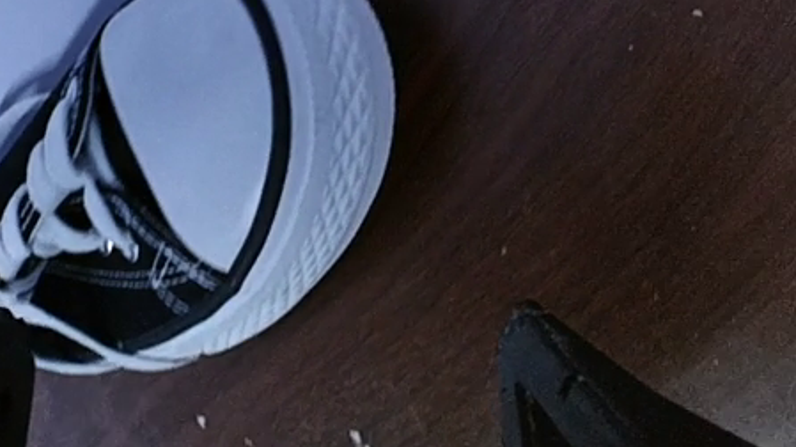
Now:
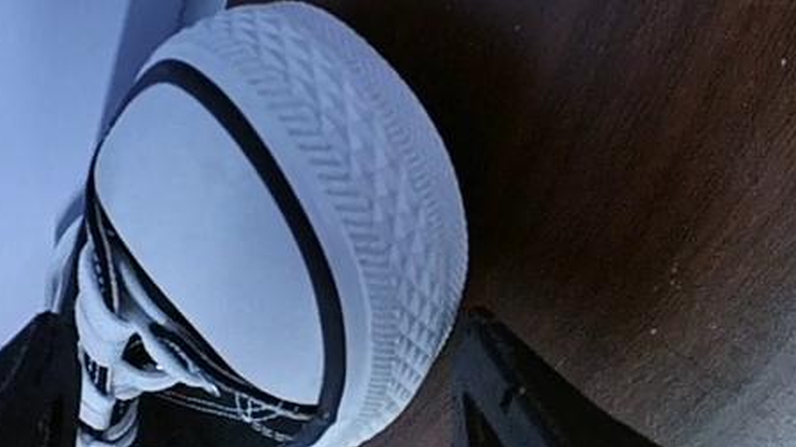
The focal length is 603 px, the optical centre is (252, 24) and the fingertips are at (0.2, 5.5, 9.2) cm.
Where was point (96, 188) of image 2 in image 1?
[100, 48]
